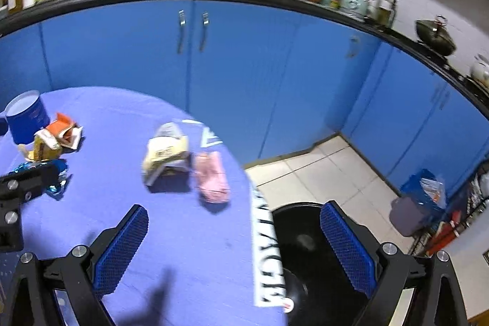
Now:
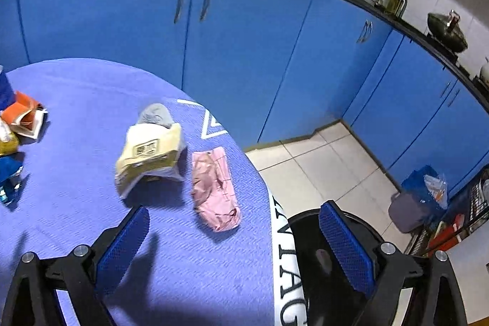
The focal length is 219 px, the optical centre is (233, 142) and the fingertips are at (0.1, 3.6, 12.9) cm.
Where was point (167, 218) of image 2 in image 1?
[178, 198]
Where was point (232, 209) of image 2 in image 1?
[224, 188]
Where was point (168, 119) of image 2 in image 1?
[178, 134]
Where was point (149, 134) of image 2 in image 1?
[165, 144]
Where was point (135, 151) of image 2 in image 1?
[156, 155]
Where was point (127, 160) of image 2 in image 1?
[150, 160]
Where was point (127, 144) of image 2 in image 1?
[149, 151]
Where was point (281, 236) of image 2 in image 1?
[261, 211]
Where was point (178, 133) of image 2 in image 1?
[187, 141]
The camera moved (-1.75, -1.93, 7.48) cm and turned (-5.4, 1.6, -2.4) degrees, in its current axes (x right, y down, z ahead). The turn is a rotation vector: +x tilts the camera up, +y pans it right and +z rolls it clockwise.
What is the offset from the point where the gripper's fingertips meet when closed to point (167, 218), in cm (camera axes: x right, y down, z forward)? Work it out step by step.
Match in image 1: (178, 198)
Lens distortion: small
Corrected for the turn = (178, 198) rotated by (5.4, -1.6, 2.4) degrees = (171, 174)
Disparity in y = 174 - 218 = -44 px
Pixels from centre = 174 - 142 = 32 px
Depth = (focal length · move down - pixels from centre · move ahead) / disparity = (219 · (-1.93) - 32 · 7.48) / (-44) = (-422.67 - 239.36) / (-44) = -662.03 / (-44) = 15.0 cm
Right of the camera ≈ -4.9 cm
Down from the camera ≈ 5.6 cm
Offset = (right, down, depth) - fingertips = (-4.9, 5.6, 15.0) - (0.1, 3.6, 12.9) = (-5.0, 2.0, 2.1) cm
Between the fingers? no
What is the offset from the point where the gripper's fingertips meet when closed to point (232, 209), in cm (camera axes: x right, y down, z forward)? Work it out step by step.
Match in image 1: (224, 188)
Lens distortion: small
Corrected for the turn = (224, 188) rotated by (5.4, -1.6, 2.4) degrees = (217, 166)
Disparity in y = 166 - 209 = -43 px
Pixels from centre = 166 - 142 = 24 px
Depth = (focal length · move down - pixels from centre · move ahead) / disparity = (219 · (-1.93) - 24 · 7.48) / (-43) = (-422.67 - 179.52) / (-43) = -602.19 / (-43) = 14.0 cm
Right of the camera = (x - centre x) · depth / focal length = (232 - 233) · 14.0 / 219 = -0.1 cm
Down from the camera = (y - centre y) · depth / focal length = (209 - 142) · 14.0 / 219 = 4.3 cm
Offset = (right, down, depth) - fingertips = (-0.1, 4.3, 14.0) - (0.1, 3.6, 12.9) = (-0.2, 0.7, 1.1) cm
Between the fingers? maybe
